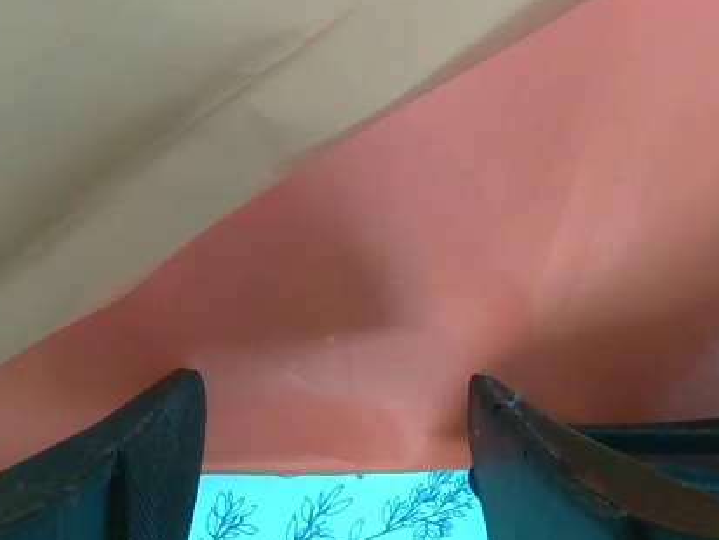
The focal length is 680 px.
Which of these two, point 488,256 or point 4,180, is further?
point 488,256

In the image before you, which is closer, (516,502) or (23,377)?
(516,502)

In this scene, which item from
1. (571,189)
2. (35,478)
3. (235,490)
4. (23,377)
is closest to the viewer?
(35,478)

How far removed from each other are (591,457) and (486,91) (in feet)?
0.328

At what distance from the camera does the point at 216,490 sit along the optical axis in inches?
6.25

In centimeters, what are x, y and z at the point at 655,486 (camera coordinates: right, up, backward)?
(3.6, -2.7, -8.4)

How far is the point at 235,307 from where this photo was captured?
15.1 centimetres

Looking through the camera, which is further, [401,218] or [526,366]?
[526,366]

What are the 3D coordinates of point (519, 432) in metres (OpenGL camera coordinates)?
(0.025, -0.026, -0.107)

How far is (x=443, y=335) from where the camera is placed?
17.8 cm

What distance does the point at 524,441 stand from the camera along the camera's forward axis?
4.04 inches

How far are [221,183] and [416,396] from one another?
0.076 meters

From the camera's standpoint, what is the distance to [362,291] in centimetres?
16.5

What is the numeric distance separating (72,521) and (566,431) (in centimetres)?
7.3

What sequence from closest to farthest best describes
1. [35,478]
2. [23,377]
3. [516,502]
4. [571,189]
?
[35,478] → [516,502] → [23,377] → [571,189]

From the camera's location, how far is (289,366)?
16.0 centimetres

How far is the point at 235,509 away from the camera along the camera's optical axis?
0.162 m

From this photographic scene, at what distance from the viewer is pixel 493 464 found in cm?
12.3

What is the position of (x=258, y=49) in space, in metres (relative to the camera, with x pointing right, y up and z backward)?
(-0.021, 0.045, -0.141)

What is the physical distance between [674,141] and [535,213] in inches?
1.93

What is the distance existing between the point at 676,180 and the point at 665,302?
0.037m

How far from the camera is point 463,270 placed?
176 mm
